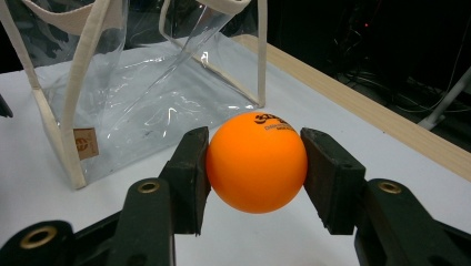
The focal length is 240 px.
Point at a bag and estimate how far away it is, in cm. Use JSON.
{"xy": [144, 68], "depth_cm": 40.7}
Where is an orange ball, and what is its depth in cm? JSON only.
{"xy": [256, 154], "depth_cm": 8.0}
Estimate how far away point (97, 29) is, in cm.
18.0
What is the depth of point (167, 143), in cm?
28.4
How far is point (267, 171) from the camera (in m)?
0.08
